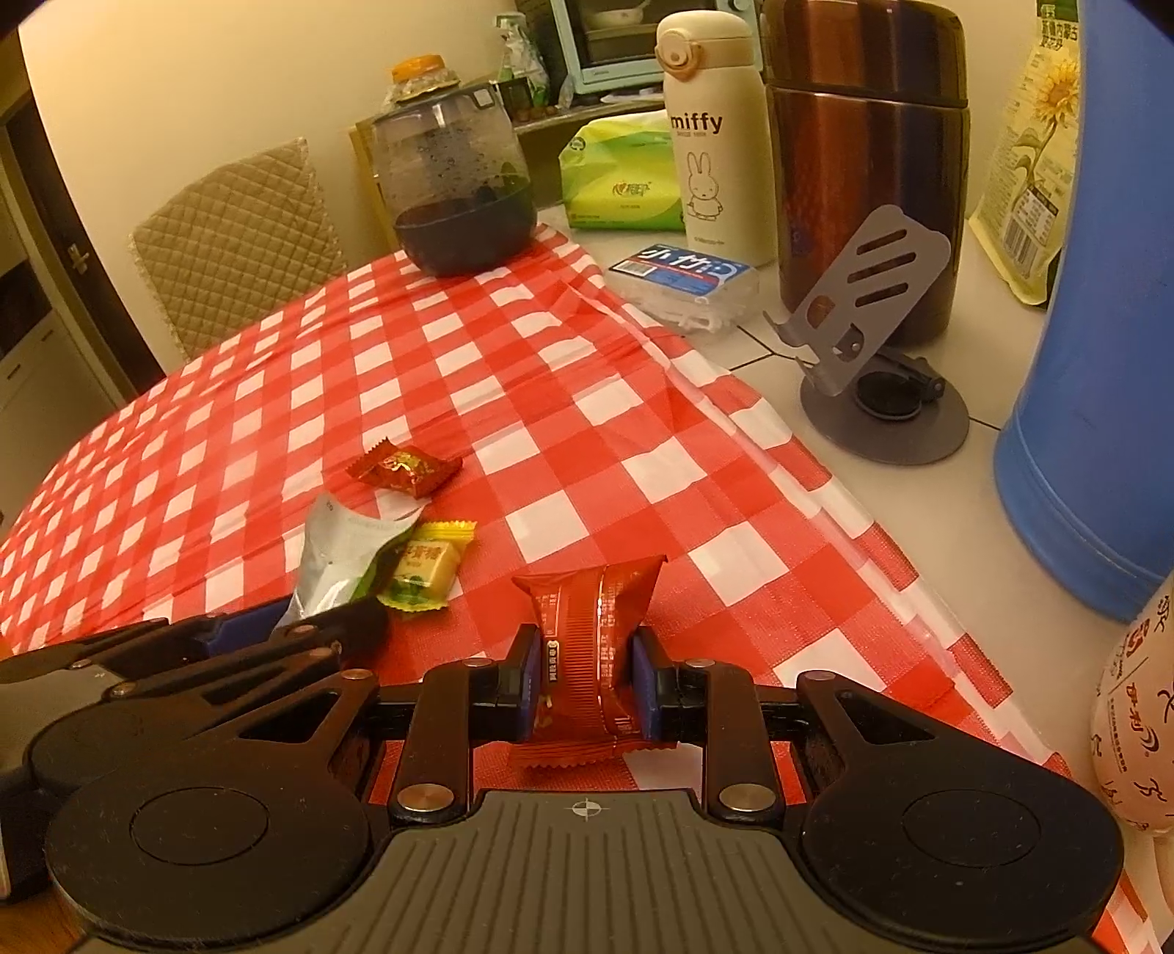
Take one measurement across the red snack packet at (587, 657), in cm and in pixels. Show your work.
Physical size ≈ 5.0 cm
Edge pixels: (586, 763), (589, 568)
Apparent size = √((589 - 586)² + (763 - 568)²) = 195 px
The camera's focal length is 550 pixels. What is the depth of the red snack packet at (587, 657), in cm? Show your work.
Depth = focal length × physical size / apparent size = 550 × 5.0 / 195 = 14.1 cm
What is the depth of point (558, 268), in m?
0.39
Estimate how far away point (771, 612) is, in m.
0.18
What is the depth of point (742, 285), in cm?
29.2
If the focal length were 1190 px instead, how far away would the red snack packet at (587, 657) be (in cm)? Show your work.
Depth = focal length × physical size / apparent size = 1190 × 5.0 / 195 = 30.5 cm
